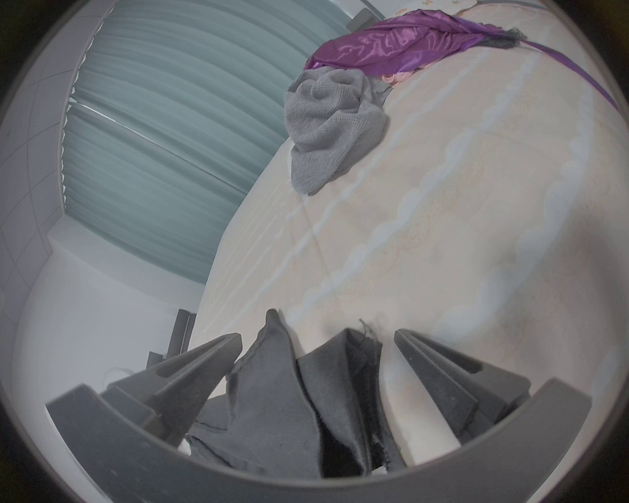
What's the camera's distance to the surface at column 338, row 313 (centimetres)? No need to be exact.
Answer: 12
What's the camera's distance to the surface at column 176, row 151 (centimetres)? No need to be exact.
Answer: 103
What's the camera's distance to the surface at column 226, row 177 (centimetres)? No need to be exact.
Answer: 128
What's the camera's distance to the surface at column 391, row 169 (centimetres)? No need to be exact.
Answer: 14
